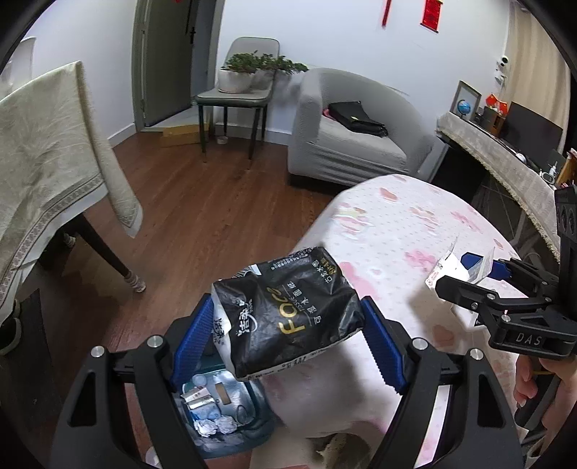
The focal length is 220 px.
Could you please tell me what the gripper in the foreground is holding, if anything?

A shiny black packet

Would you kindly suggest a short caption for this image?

Black packet held over a bin

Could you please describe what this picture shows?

A gripper holds a crinkly black packet above a bin of litter beside a table with a floral cloth, in a room with a dark wooden floor, a grey armchair and a potted plant on a chair.

Camera-to-black tissue packet at (285, 318) range?

9.7 centimeters

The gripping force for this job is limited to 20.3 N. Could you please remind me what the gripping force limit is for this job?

The gripping force limit is 20.3 N.

